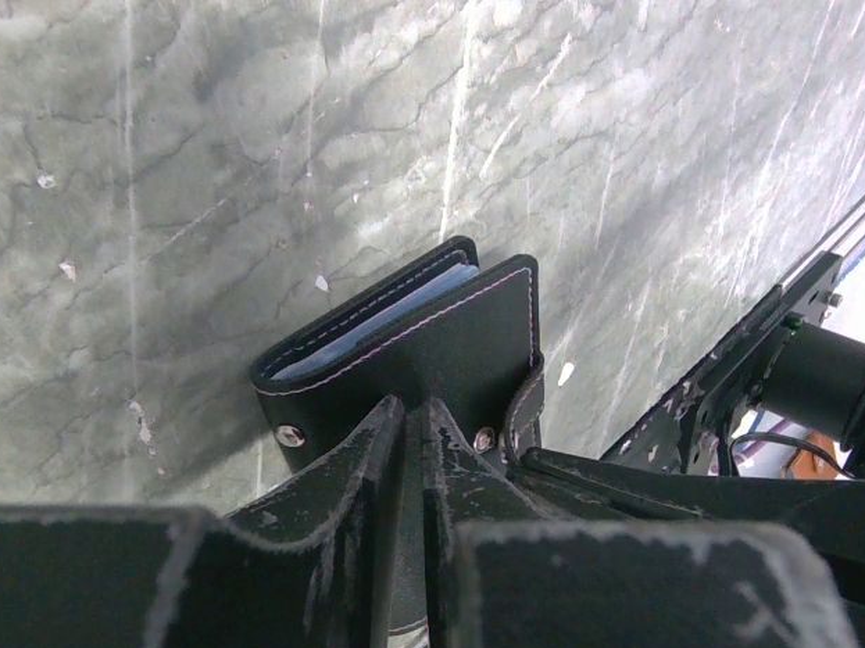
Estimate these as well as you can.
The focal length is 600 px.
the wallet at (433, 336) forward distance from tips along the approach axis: 13mm
